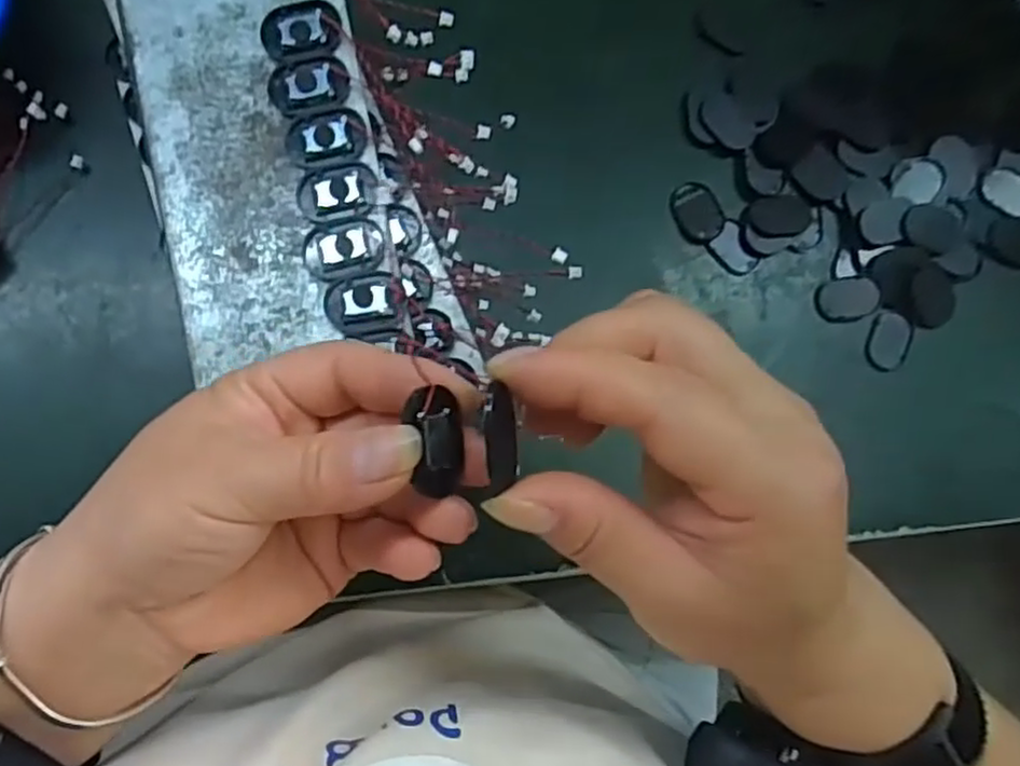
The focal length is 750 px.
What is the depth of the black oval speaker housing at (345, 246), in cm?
26.3
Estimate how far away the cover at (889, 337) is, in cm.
35.3
